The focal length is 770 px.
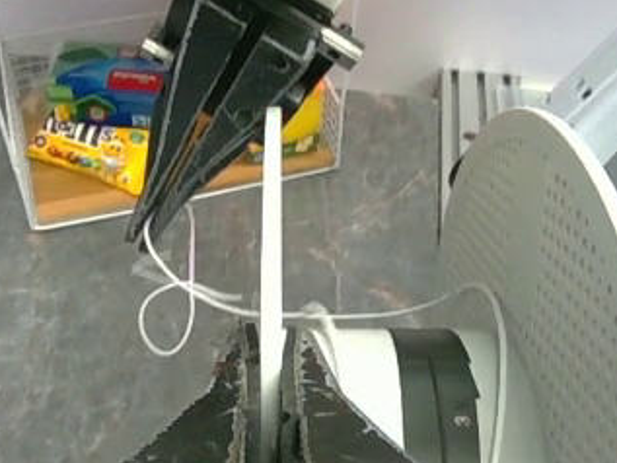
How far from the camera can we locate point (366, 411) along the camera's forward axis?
0.18m

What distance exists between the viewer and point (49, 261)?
0.68m

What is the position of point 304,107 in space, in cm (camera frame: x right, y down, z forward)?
(-0.4, -11.6, 72.0)

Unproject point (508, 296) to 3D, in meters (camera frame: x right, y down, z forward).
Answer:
(0.051, 0.017, 0.195)

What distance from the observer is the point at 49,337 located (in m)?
0.62

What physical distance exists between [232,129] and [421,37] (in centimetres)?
58.9

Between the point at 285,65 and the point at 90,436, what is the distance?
14.69 inches

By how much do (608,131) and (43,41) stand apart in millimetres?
552

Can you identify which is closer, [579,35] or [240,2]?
[240,2]

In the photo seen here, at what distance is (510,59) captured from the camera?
88.4cm

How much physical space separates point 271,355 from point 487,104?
779mm

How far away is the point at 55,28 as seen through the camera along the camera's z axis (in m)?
0.78

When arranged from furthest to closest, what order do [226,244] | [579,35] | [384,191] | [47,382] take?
1. [579,35]
2. [384,191]
3. [226,244]
4. [47,382]

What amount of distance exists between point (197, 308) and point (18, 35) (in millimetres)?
355

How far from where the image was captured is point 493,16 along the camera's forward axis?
846 millimetres

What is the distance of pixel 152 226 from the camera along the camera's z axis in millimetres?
344

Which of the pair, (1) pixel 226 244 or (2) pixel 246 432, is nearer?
(2) pixel 246 432

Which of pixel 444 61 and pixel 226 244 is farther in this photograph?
pixel 444 61

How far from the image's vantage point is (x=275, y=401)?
0.11m

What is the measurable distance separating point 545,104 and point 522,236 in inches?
16.00

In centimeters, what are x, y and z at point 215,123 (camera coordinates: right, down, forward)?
(-4.0, -4.6, 32.8)

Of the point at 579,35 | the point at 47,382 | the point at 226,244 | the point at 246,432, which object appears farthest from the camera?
the point at 579,35

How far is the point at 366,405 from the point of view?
0.582ft
